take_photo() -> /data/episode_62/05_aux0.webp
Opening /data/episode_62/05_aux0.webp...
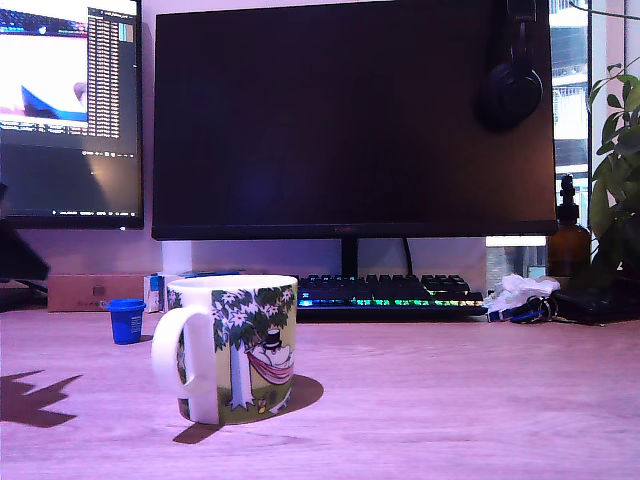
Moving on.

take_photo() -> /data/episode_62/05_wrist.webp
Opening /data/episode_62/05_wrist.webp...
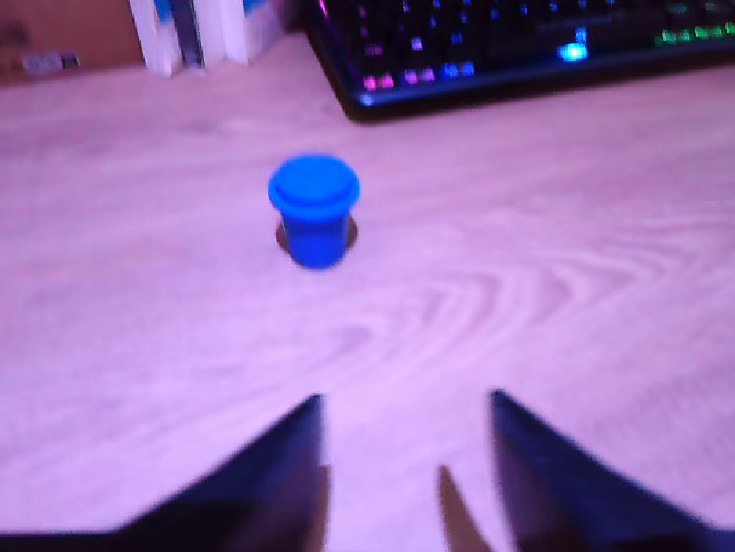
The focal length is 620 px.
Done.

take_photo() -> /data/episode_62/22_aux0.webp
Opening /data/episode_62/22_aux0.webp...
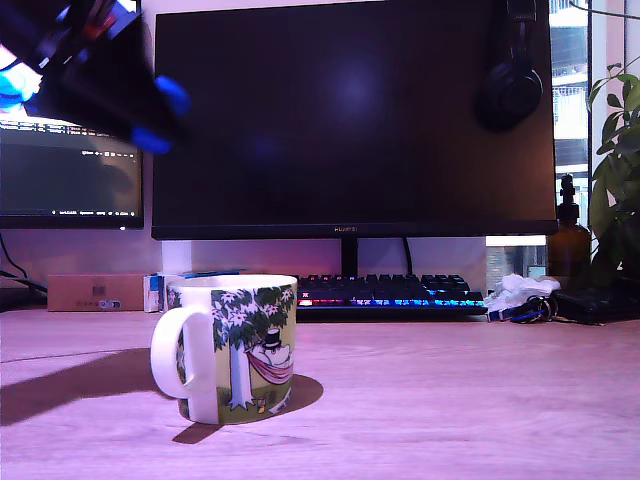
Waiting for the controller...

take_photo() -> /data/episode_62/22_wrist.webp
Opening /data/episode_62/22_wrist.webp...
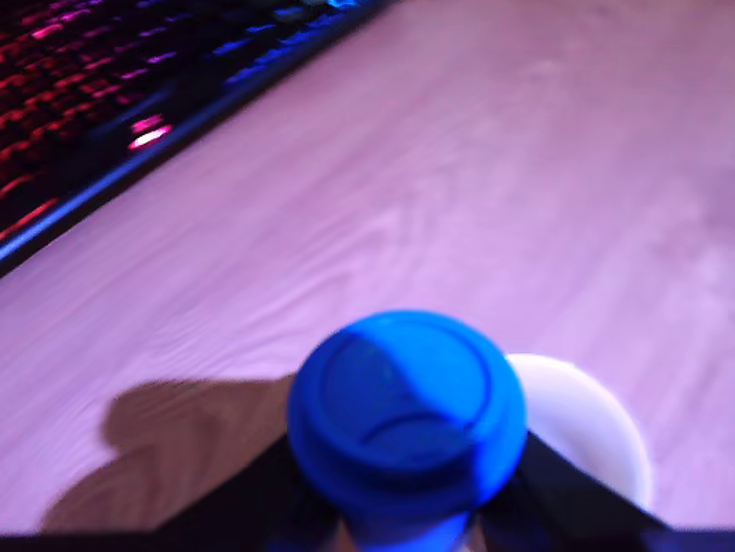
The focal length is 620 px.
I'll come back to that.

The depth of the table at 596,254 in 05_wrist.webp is 28 cm.
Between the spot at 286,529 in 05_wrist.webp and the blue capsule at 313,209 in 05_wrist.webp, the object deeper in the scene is the blue capsule at 313,209 in 05_wrist.webp.
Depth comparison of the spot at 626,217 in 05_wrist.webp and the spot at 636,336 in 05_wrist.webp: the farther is the spot at 626,217 in 05_wrist.webp.
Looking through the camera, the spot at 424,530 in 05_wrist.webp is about 19 cm away.
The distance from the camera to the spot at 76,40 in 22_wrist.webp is 35 cm.
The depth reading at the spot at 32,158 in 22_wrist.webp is 32 cm.
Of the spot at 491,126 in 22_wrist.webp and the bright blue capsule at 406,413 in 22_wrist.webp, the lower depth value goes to the bright blue capsule at 406,413 in 22_wrist.webp.
